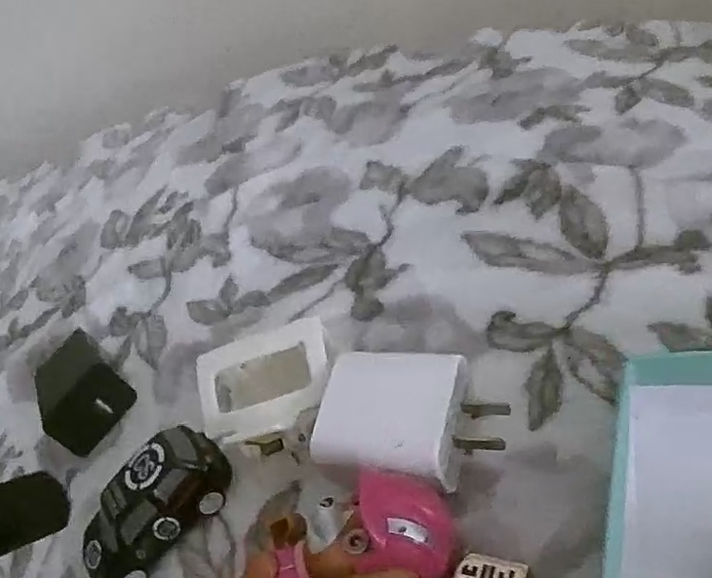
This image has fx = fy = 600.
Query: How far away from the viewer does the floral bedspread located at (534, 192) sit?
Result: The depth is 9.7in.
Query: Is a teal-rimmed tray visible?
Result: yes
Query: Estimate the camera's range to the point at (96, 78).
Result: That's 22.2in.
